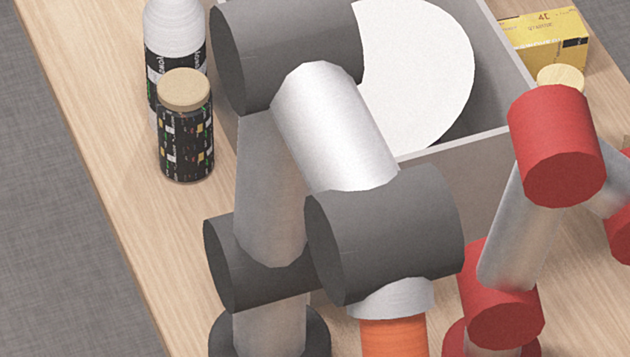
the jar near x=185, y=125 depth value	2.55 m
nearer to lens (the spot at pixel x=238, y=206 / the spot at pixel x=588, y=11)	the spot at pixel x=238, y=206
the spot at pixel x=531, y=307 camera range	2.29 m
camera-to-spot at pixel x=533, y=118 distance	2.15 m
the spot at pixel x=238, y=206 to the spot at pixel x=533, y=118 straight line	0.32 m
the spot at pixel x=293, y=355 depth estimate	2.39 m
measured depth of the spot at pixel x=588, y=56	2.79 m
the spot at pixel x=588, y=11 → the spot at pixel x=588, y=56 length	1.37 m
